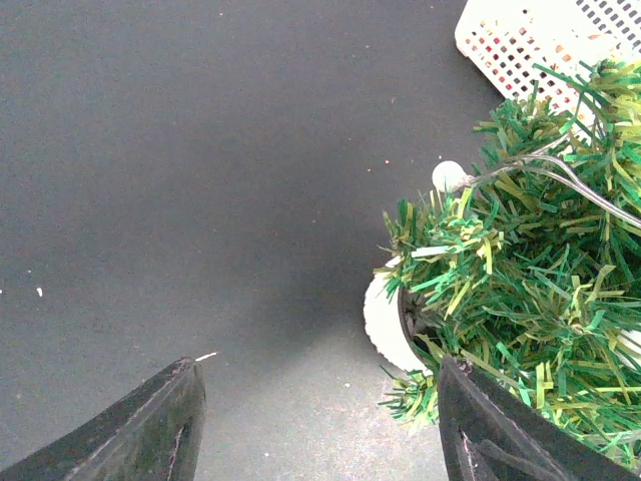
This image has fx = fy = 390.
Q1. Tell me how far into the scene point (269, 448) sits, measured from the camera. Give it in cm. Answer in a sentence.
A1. Measured from the camera, point (269, 448) is 26.2 cm away.

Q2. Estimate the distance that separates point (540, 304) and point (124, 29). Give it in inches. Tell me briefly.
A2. Straight-line distance, point (540, 304) to point (124, 29): 13.5 in.

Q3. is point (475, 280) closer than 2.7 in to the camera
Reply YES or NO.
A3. NO

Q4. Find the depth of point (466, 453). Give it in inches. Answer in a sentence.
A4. Point (466, 453) lies at roughly 3.1 in from the camera.

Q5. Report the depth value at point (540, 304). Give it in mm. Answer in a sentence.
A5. The range from the camera to point (540, 304) is 113 mm.

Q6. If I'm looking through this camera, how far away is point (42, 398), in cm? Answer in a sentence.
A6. Point (42, 398) is at a depth of 23.0 cm.

